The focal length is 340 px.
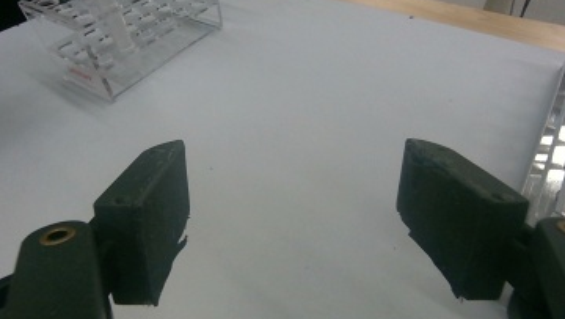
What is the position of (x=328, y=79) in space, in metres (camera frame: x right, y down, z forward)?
(0.041, -0.071, 0.308)

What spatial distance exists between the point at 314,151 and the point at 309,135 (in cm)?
1.7

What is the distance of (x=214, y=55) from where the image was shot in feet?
1.126

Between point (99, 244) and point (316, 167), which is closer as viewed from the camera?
point (99, 244)

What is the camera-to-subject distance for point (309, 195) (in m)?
0.223

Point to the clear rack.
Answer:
[121,32]

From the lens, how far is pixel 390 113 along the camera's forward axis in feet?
0.897

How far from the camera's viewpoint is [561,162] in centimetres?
17.7

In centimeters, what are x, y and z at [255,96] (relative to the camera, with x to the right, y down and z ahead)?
(-2.4, -5.4, 29.6)

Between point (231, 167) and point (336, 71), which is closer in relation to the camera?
point (231, 167)

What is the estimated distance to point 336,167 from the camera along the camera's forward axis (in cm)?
23.8

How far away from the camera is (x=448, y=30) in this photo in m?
0.356

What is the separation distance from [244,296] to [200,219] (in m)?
0.058

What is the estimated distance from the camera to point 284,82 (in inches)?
12.14

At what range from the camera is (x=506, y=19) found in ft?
1.323

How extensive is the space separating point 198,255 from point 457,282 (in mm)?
150

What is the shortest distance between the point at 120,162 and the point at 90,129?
53 mm
